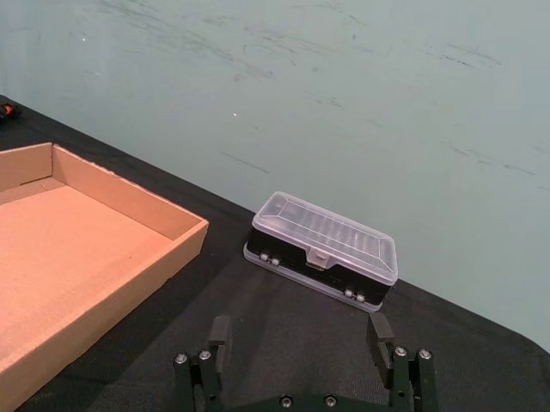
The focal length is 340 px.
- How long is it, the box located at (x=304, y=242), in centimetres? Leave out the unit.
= 15.4
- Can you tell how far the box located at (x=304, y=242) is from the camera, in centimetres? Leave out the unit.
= 34.3
